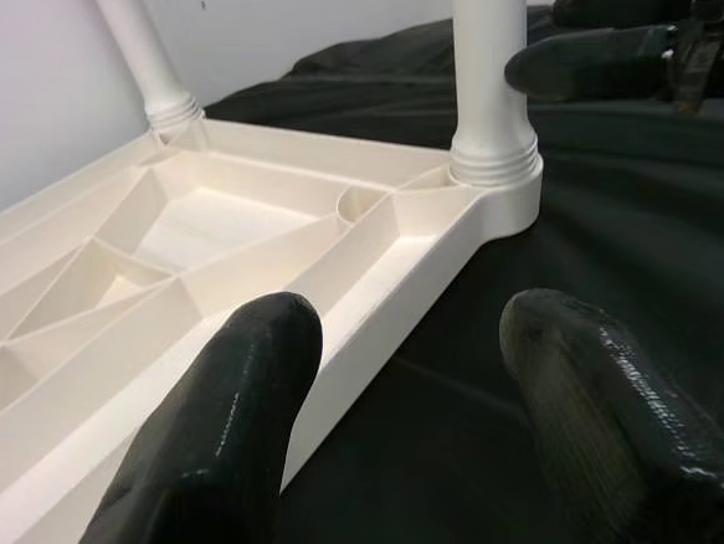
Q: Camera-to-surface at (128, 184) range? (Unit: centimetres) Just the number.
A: 43.6
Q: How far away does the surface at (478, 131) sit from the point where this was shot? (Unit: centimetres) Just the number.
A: 28.3
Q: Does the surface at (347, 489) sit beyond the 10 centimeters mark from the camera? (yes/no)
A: yes
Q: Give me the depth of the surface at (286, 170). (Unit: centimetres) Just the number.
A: 38.4
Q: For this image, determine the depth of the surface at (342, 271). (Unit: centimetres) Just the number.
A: 28.6
